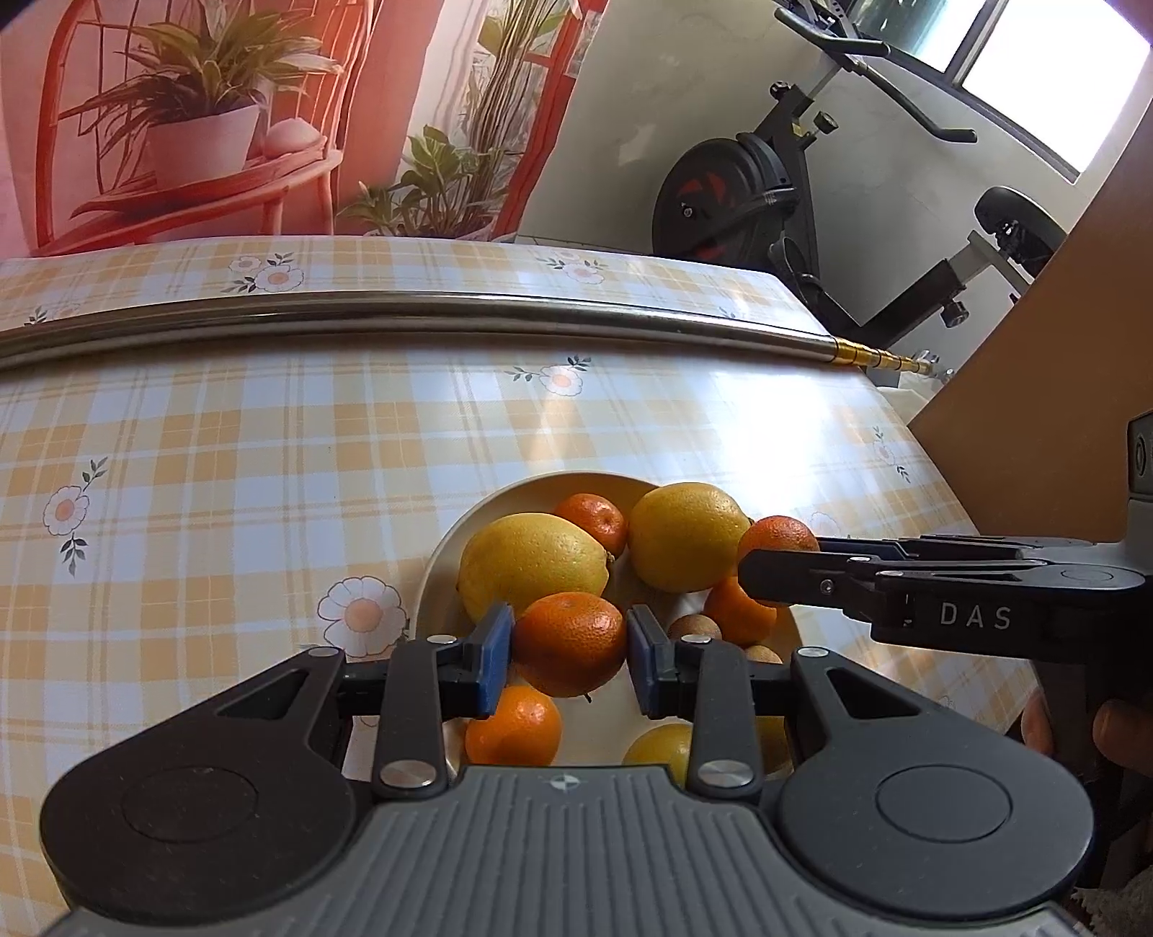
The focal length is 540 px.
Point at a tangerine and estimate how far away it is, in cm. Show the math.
Pixel: (568, 641)
Edge pixels: (569, 592), (569, 697)
Size in the image = 697 - 592 = 105 px
Real size ~ 2.7 cm
Distance from the camera = focal length * real size / size in the image = 540 * 2.7 / 105 = 13.9 cm
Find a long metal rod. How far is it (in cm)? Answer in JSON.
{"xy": [432, 312], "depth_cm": 32.9}
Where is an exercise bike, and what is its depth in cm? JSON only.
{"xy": [757, 193], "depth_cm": 104.8}
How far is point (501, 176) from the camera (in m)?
0.86
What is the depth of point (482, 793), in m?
0.06
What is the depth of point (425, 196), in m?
0.77
